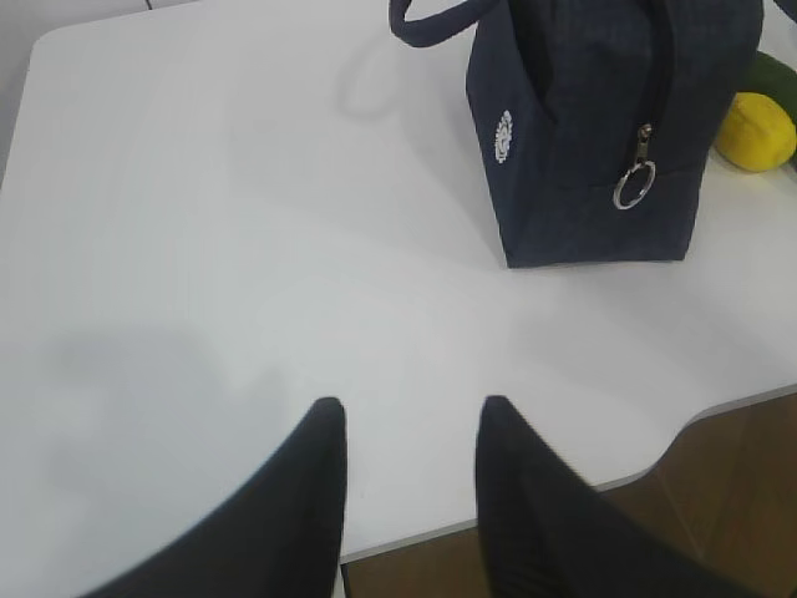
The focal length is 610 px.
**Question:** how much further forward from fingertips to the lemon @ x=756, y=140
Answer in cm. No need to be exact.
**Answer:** Around 35 cm.

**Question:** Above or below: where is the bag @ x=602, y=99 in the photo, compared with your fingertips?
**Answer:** Above.

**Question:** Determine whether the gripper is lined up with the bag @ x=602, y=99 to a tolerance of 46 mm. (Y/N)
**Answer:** N.

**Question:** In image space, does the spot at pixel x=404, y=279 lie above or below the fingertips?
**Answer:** Above.

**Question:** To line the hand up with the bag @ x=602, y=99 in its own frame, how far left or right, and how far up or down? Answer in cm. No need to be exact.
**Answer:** 10 cm to the right; 5 cm up.

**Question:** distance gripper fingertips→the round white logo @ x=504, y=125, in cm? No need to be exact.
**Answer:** Around 33 cm.

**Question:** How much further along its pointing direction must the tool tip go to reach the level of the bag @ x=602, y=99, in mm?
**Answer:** Around 221 mm.

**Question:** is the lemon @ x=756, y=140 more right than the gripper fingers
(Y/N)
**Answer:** Y.

